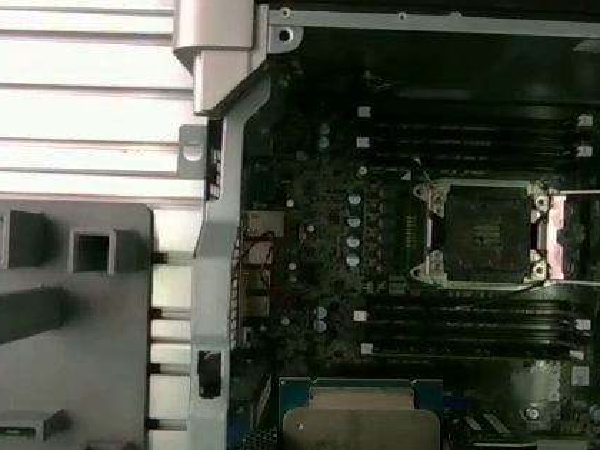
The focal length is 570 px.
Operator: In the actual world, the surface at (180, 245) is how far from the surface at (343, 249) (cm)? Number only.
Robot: 11.9
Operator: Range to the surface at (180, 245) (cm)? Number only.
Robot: 41.3
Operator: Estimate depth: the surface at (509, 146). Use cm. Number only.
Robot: 38.2
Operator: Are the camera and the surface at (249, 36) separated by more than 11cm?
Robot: Yes
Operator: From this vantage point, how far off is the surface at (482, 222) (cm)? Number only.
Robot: 38.1
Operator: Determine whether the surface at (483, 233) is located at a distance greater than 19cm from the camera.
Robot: Yes
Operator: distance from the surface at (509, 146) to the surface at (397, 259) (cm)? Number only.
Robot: 10.9
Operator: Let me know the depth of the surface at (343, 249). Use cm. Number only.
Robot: 38.6
